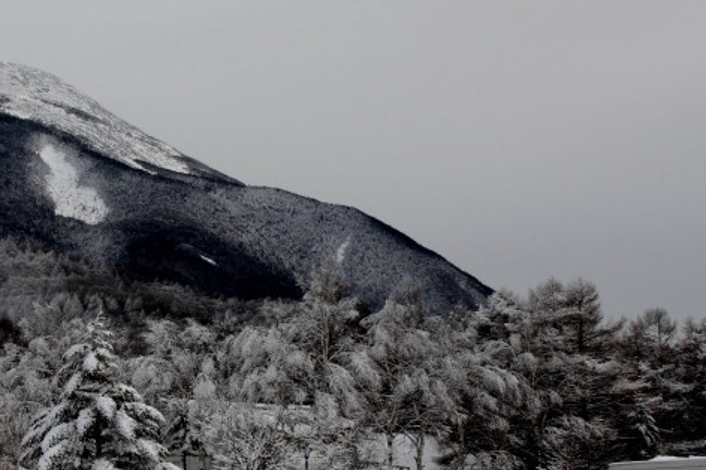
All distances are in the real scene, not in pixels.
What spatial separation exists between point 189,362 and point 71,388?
29.8 metres

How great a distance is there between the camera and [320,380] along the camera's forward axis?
2502 inches

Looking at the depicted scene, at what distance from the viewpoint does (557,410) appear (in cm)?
6417

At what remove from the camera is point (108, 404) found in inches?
1537

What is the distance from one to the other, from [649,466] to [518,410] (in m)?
9.16

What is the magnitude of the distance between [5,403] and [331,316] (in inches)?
847

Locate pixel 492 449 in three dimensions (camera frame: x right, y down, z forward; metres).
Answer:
(8.39, 12.95, 62.45)

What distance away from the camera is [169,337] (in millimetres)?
72445

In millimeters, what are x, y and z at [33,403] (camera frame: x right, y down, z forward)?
(-21408, 11270, 67745)

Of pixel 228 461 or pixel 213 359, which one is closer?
pixel 228 461

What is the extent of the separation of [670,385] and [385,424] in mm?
20513

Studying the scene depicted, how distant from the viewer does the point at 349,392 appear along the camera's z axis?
6175cm

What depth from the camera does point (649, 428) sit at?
6633 centimetres

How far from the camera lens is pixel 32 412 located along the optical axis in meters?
66.2

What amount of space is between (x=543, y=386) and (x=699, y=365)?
52.6 feet

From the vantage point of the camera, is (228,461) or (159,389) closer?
(228,461)

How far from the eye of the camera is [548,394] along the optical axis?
207 feet

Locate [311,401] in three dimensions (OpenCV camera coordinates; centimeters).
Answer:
(-258, 1044, 6428)

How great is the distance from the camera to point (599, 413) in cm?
6585

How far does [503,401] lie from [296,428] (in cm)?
1291
